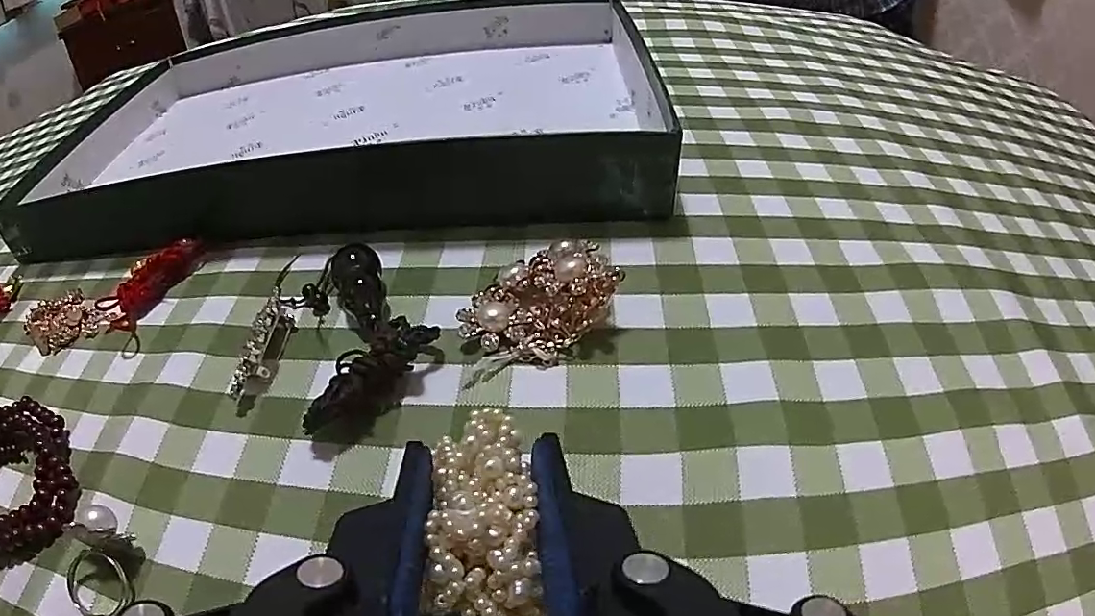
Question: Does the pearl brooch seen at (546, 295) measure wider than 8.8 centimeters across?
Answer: No.

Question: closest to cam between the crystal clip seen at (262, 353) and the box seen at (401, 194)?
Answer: crystal clip

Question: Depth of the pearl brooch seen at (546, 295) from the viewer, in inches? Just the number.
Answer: 6.6

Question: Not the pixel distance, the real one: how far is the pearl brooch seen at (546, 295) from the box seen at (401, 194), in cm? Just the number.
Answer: 7.1

